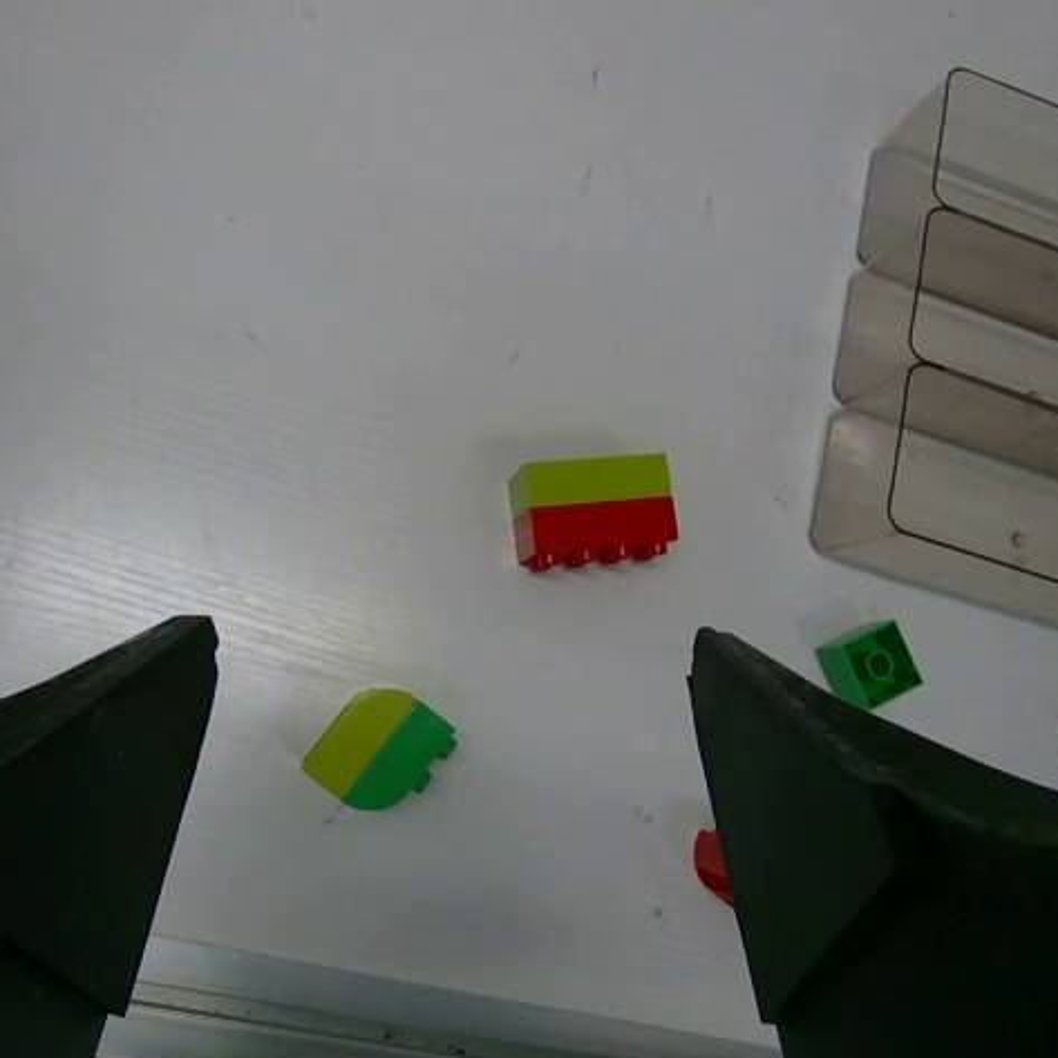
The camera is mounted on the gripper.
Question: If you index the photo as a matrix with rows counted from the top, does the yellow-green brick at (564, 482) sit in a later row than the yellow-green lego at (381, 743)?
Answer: No

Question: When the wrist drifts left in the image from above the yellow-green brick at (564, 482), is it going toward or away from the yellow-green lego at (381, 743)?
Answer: Toward

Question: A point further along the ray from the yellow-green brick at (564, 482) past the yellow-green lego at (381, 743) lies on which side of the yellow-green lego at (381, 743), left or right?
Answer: Left

